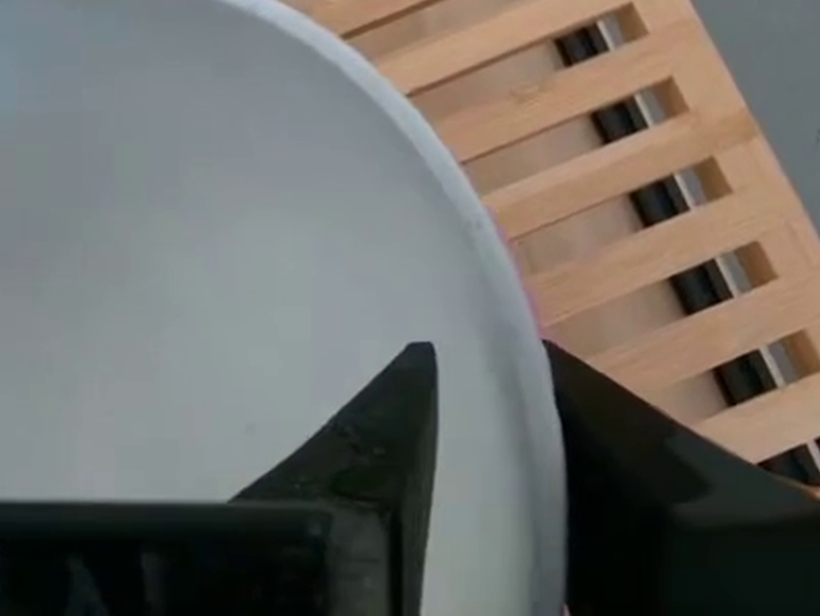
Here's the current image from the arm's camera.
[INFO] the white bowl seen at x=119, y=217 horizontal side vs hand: left
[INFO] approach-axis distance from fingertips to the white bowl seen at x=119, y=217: 35 millimetres
